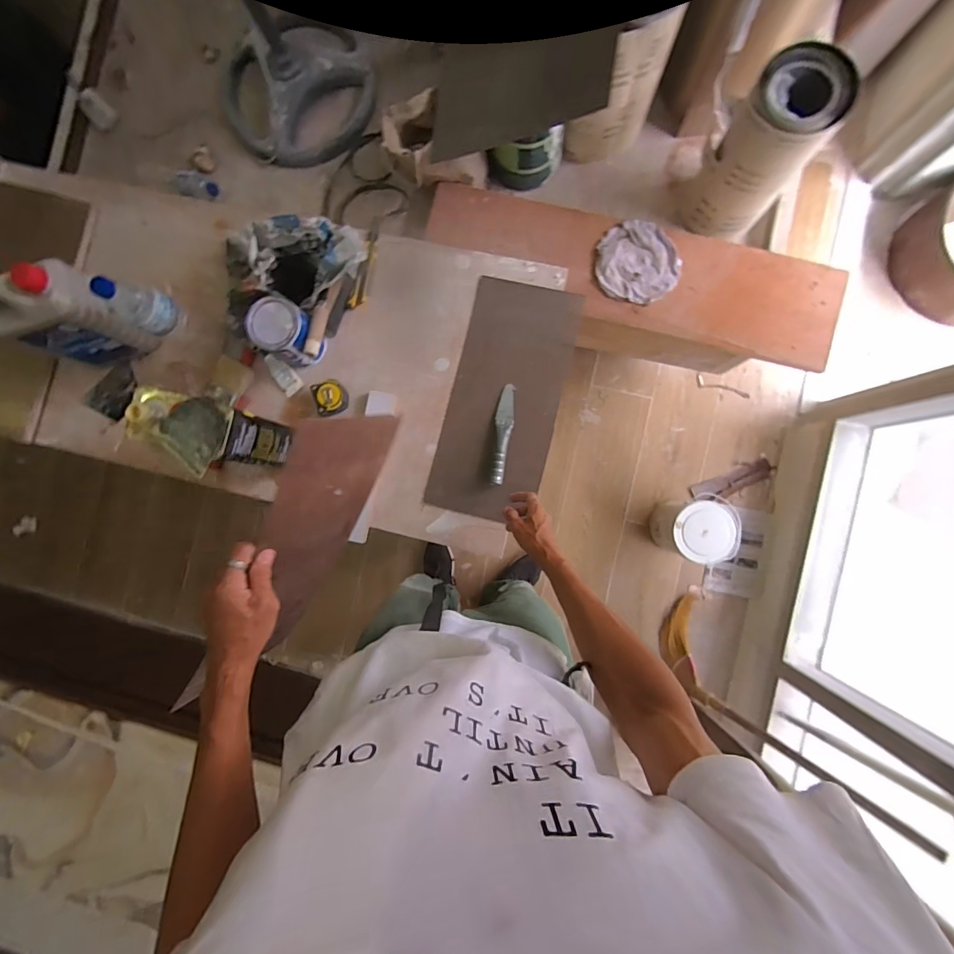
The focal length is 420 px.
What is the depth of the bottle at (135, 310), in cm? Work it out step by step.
Edges: (90, 278), (179, 326)
True size ~ 17.4 cm
Size in pixels = sqrt((179 - 90)**2 + (326 - 278)**2) = 101 px
Distance = focal length * true size / size in pixels = 420 * 17.4 / 101 = 72.4 cm
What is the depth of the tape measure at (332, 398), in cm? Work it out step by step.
Edges: (325, 380), (336, 415)
True size ~ 7.6 cm
Size in pixels = sqrt((336 - 325)**2 + (415 - 380)**2) = 37 px
Distance = focal length * true size / size in pixels = 420 * 7.6 / 37 = 86.3 cm
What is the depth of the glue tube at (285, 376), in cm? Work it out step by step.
Edges: (267, 355), (297, 393)
True size ~ 10.3 cm
Size in pixels = sqrt((297 - 267)**2 + (393 - 355)**2) = 48 px
Distance = focal length * true size / size in pixels = 420 * 10.3 / 48 = 90.1 cm
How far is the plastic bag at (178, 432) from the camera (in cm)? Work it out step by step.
Edges: (136, 389), (225, 448)
True size ~ 16.8 cm
Size in pixels = sqrt((225 - 136)**2 + (448 - 389)**2) = 107 px
Distance = focal length * true size / size in pixels = 420 * 16.8 / 107 = 65.9 cm
